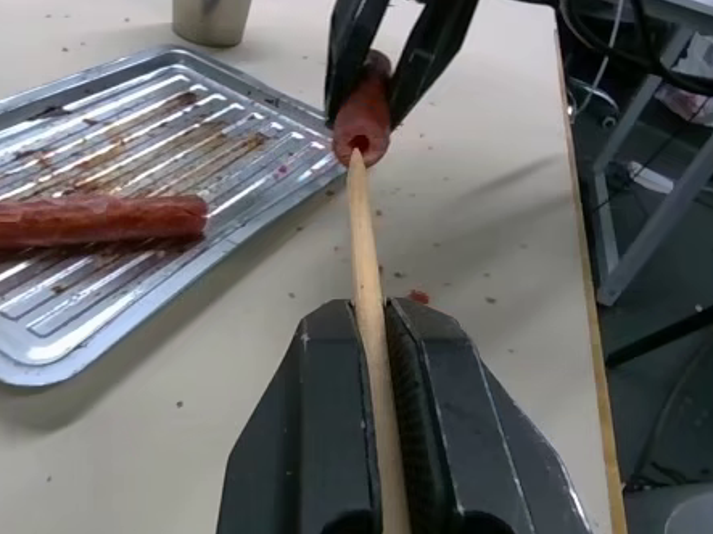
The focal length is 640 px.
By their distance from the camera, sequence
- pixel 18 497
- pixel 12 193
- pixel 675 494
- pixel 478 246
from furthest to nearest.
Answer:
pixel 675 494 → pixel 478 246 → pixel 12 193 → pixel 18 497

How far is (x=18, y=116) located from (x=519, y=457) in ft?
0.92

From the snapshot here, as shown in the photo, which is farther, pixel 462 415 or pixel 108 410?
pixel 108 410

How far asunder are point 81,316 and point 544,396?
164 millimetres

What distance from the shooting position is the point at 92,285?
20.8 cm

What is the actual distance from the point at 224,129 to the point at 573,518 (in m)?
0.28

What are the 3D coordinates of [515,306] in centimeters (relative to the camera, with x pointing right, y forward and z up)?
(6.6, 27.0, -1.7)

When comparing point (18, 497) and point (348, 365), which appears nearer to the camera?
point (348, 365)

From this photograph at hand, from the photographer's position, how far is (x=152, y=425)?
17.9 cm

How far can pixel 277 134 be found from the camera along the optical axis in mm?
322

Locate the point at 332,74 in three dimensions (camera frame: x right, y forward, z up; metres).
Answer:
(-0.009, 0.212, 0.064)

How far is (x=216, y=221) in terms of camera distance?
252 millimetres

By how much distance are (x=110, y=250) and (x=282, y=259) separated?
0.07 metres

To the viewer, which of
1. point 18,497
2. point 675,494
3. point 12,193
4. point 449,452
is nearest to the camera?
point 449,452

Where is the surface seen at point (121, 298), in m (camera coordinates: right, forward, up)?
(-0.078, 0.206, -0.011)

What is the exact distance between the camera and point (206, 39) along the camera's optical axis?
399mm

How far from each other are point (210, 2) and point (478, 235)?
22.4cm

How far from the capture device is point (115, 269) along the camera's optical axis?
21.7 cm

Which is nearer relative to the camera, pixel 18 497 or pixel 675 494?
pixel 18 497

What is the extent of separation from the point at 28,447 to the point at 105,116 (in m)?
0.18

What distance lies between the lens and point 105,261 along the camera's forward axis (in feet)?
0.72

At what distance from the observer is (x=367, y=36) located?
0.21m

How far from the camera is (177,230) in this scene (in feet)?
0.76
